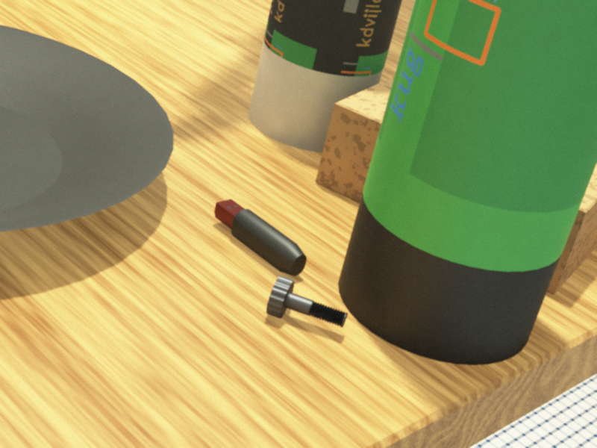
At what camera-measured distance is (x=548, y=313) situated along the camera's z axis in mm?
431

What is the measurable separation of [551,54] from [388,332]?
116mm

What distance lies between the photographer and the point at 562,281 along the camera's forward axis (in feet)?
1.471

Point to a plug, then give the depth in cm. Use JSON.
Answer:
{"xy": [261, 237], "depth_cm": 41.4}

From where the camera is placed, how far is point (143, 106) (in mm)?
467

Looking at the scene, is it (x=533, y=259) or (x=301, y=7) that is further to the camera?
(x=301, y=7)

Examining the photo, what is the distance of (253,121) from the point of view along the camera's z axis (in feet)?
1.737

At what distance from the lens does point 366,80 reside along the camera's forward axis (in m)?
0.509

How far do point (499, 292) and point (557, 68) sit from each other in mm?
83

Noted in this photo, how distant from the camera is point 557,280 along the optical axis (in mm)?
441

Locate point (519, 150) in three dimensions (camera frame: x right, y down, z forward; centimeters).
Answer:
(7.0, -2.3, 34.5)

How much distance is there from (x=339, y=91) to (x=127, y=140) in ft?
0.360

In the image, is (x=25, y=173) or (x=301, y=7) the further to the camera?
(x=301, y=7)

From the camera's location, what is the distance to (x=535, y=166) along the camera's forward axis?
13.71 inches

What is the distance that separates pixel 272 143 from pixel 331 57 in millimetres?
51

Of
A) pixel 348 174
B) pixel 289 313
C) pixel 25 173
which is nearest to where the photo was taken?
pixel 289 313

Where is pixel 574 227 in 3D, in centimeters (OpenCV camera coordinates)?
(11.0, 0.1, 43.0)

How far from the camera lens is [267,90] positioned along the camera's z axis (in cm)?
51.6
